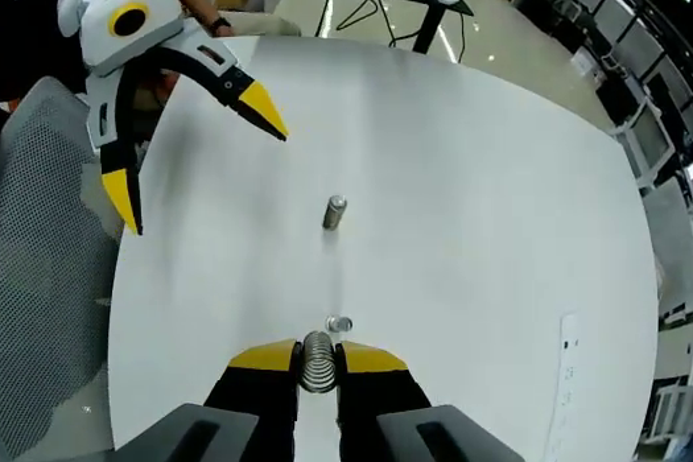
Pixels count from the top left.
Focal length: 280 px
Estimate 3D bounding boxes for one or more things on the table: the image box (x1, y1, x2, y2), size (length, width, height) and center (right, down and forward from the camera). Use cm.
- small metal cylinder: [322, 195, 347, 231]; [1.5, 1.1, 5.7]; [-1.2, -1.3, 25.6] cm

